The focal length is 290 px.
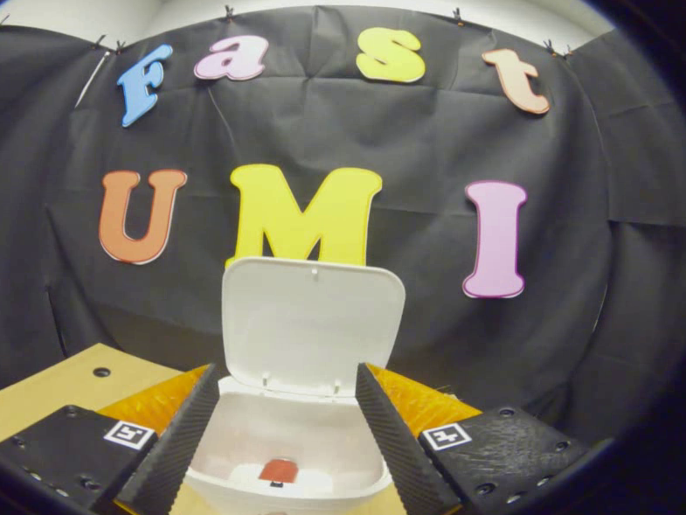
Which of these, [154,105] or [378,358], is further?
[154,105]

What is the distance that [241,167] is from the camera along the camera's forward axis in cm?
60.4

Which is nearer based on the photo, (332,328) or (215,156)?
(332,328)

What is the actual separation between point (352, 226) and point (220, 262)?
1.082ft

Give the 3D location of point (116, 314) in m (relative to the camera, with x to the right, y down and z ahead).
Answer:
(-0.668, 0.209, 0.621)

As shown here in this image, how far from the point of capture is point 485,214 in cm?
58.2

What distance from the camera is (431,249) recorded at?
0.609m

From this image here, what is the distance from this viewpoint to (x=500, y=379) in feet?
2.113

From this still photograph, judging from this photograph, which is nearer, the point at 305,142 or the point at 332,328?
the point at 332,328

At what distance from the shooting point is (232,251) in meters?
0.628

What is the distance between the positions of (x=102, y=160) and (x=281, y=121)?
2.011 feet

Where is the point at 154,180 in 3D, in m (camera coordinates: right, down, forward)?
(-0.504, -0.238, 0.605)

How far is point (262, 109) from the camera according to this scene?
596 millimetres

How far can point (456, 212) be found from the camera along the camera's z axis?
598 millimetres

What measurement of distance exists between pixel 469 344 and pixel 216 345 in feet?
2.140

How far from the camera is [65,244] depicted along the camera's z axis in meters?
0.566

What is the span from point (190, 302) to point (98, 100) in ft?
3.030
